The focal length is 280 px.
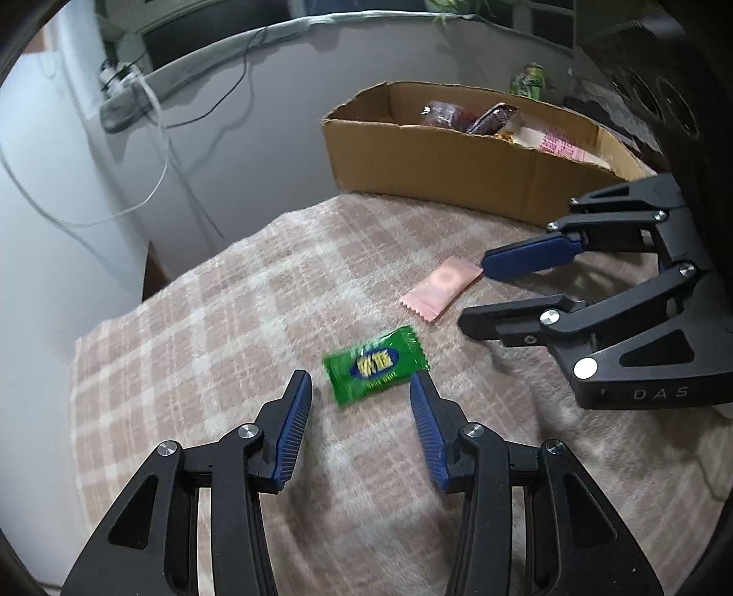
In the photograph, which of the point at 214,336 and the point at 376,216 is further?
the point at 376,216

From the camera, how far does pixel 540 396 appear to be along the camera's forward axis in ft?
0.360

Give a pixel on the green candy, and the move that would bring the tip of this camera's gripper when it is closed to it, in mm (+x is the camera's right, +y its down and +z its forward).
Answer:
(377, 365), offset (7, -8, -5)

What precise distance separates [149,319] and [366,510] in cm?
18.8

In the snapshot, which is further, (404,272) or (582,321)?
(404,272)

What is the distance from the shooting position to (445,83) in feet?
1.788

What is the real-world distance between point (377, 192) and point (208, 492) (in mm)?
227

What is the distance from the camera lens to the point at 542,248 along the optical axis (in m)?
0.120

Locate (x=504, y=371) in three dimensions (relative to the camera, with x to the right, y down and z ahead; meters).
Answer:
(0.068, 0.032, 0.120)

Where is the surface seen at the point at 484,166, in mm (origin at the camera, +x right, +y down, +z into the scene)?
(78, -88, 151)

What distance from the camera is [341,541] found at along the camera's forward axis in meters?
0.085

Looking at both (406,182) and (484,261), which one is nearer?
(484,261)

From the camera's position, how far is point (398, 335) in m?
0.132

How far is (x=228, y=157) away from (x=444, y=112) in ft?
1.437

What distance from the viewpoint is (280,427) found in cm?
7.9

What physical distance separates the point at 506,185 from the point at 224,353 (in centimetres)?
20.2

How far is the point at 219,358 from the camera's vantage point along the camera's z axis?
0.464 ft

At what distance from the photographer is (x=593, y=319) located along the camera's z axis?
0.070 metres
